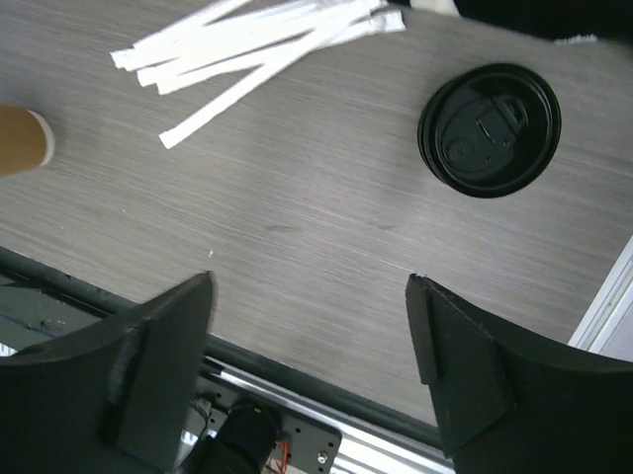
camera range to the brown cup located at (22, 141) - 380 mm
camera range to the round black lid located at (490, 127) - 277 mm
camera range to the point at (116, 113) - 395 mm
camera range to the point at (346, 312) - 393 mm
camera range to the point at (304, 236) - 382 mm
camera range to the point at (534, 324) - 351 mm
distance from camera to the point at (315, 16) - 321 mm
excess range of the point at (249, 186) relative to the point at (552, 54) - 87 mm
